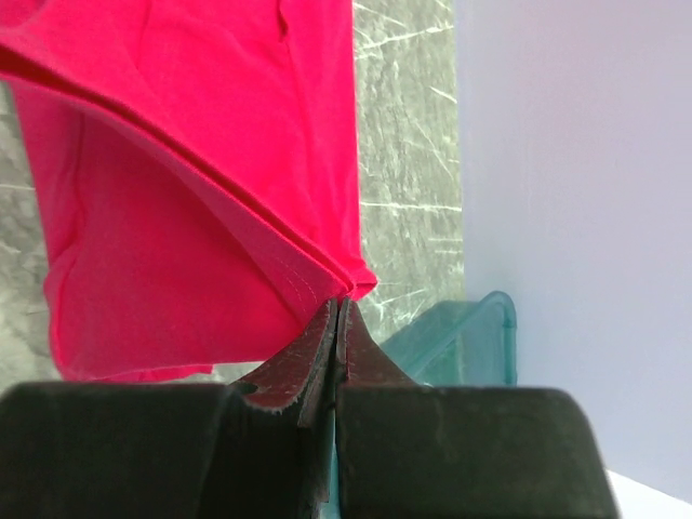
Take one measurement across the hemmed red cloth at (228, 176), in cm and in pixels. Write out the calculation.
Physical size ≈ 26.7 cm
Edges: (37, 193), (356, 166)
Size in pixels = √((356 − 37)² + (193 − 166)²) = 320 px
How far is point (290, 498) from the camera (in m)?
0.062
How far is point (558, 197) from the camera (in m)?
0.528
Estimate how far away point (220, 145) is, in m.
0.326
